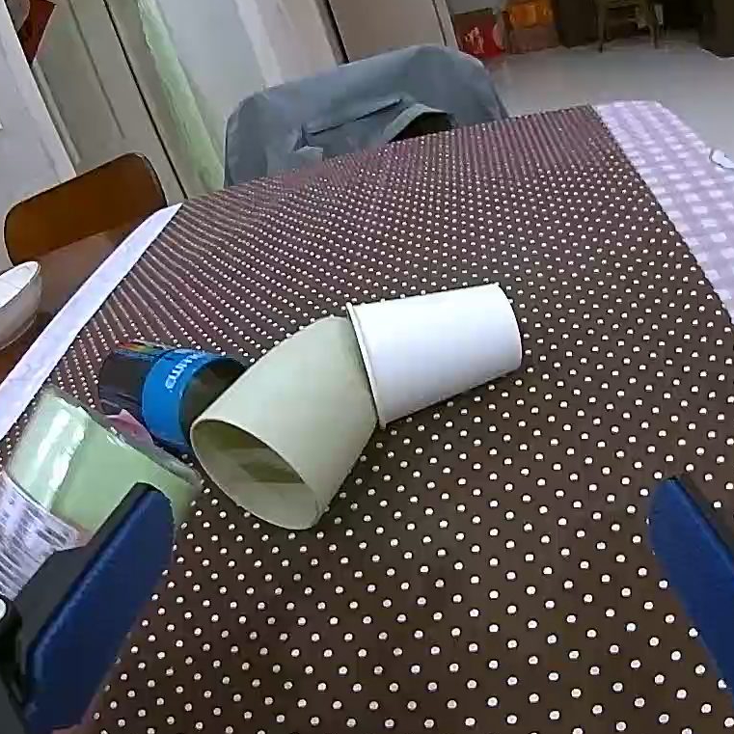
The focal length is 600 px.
- Turn this picture upside down. Is the white cup at pixel (438, 349) then on the left or right of the pale green cup at pixel (284, 436)?
- left
- Seen from the reverse side of a transparent slide of this photo, which side of the pale green cup at pixel (284, 436) is the white cup at pixel (438, 349) on: left or right?
- left
